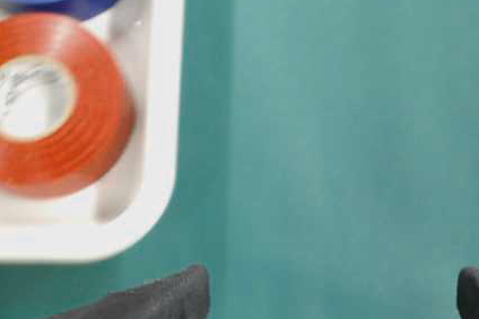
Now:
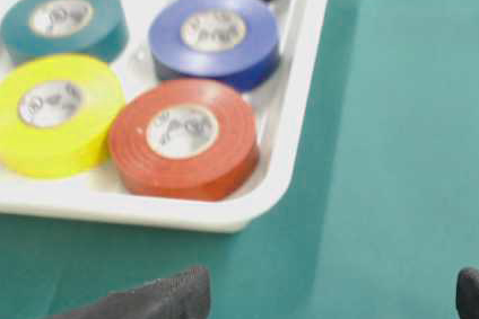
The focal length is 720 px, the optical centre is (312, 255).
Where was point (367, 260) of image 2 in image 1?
[283, 245]
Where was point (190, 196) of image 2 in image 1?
[57, 189]
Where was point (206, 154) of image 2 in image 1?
[66, 130]
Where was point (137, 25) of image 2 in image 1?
out of view
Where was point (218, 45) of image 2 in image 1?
out of view
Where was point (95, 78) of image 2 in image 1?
out of view
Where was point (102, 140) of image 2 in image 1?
out of view
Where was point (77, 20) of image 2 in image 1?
out of view
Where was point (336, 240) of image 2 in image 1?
[243, 221]
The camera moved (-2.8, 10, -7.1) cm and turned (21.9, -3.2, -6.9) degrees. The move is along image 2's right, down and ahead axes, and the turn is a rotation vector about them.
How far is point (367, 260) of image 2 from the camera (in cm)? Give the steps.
Match in image 1: (283, 245)
Lens distortion: small
Without the rotation = (283, 245) rotated by (-21.9, 3.2, 6.9) degrees = (307, 531)
Disparity in y = 531 - 260 = 271 px
Pixels from centre = 531 - 255 = 276 px
Depth = (focal length * move down - pixels from centre * move ahead) / disparity = (720 * 10 - 276 * (-7.1)) / 271 = (7200 - (-1959.6)) / 271 = 9159.6 / 271 = 33.8 cm
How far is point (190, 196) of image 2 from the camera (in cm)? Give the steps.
Match in image 1: (57, 189)
Lens distortion: small
Without the rotation = (57, 189) rotated by (-21.9, 3.2, 6.9) degrees = (88, 439)
Disparity in y = 439 - 196 = 243 px
Pixels from centre = 439 - 255 = 184 px
Depth = (focal length * move down - pixels from centre * move ahead) / disparity = (720 * 10 - 184 * (-7.1)) / 243 = (7200 - (-1306.4)) / 243 = 8506.4 / 243 = 35.0 cm
